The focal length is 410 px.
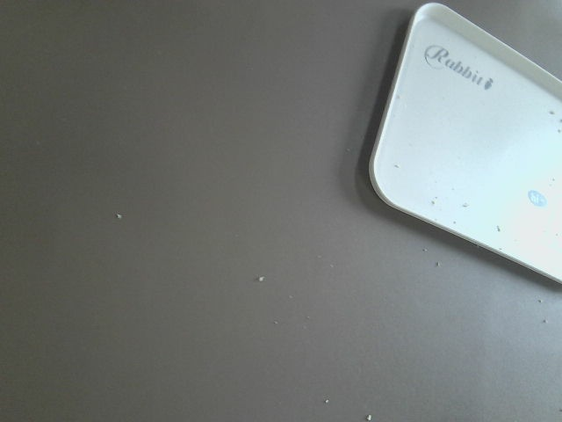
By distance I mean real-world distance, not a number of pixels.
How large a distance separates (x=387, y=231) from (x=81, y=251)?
0.239 m

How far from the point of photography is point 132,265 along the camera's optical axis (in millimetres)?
278

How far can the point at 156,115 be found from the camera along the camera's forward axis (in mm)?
300

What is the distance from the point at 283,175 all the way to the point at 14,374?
222 millimetres

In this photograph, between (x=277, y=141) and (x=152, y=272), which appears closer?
(x=152, y=272)

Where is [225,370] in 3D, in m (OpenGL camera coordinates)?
(-0.040, -0.111, -0.288)

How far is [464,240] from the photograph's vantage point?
38.2 cm

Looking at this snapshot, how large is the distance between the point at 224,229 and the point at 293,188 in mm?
66

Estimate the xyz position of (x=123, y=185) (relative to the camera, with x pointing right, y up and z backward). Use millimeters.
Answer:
(-110, 19, -284)

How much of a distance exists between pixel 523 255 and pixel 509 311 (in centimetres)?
5.8

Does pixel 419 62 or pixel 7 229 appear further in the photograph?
pixel 419 62

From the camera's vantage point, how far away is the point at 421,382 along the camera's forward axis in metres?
0.342

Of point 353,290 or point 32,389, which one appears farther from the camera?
point 353,290

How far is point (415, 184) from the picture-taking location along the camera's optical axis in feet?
1.208

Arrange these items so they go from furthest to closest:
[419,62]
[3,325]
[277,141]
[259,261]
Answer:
[419,62] → [277,141] → [259,261] → [3,325]

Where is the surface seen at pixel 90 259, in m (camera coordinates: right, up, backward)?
(-0.126, -0.031, -0.270)

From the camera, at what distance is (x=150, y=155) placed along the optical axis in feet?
0.964

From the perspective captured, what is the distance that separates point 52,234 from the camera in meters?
0.264

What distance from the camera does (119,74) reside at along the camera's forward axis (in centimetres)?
29.5

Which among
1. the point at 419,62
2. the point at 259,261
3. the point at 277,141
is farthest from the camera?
the point at 419,62

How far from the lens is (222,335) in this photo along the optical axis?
0.956 feet

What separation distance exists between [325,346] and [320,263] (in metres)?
0.064

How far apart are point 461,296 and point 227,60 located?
0.947 feet
